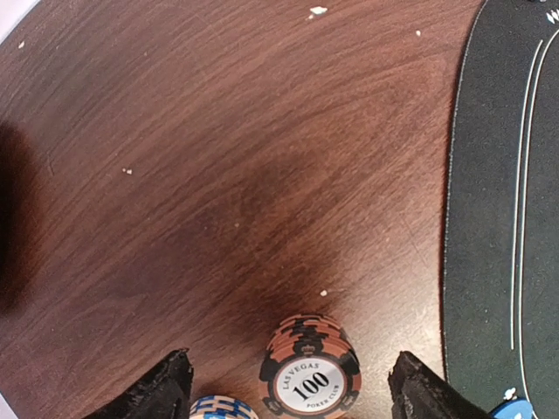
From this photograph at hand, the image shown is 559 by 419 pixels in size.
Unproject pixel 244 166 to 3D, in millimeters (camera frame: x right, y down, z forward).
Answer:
(-19, -23, 129)

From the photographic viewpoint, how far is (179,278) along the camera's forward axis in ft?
0.426

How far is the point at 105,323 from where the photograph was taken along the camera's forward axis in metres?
0.131

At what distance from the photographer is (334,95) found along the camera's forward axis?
12.8cm

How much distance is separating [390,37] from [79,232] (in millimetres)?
194

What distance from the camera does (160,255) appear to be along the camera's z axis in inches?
5.11

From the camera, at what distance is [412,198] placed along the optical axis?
0.128 m

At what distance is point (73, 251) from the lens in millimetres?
130

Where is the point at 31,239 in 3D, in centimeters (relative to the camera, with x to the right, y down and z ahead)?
(-15.5, 1.3, 13.1)

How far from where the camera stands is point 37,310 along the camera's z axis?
13.1 centimetres

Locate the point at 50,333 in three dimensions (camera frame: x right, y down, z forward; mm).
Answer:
(-147, 71, 131)

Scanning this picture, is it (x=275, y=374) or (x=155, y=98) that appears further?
(x=155, y=98)

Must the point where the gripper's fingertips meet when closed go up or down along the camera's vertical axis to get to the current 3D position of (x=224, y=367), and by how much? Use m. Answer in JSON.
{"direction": "down", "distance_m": 0.021}

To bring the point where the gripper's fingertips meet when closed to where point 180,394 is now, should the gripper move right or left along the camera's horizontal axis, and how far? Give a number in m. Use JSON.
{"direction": "left", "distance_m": 0.038}

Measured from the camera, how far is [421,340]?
129 mm

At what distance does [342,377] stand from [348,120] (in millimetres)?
107

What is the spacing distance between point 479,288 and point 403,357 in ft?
0.237

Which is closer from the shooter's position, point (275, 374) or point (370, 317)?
point (275, 374)

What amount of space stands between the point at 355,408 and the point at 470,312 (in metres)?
0.078

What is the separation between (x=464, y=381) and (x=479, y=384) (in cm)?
1.4

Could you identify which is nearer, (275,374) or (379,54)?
(275,374)

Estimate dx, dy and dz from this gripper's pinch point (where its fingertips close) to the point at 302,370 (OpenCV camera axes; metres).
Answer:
(0.004, 0.000, 0.000)

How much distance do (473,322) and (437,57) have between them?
5.57 inches

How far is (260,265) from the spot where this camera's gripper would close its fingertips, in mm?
50

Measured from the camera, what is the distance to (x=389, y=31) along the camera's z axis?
0.417 ft
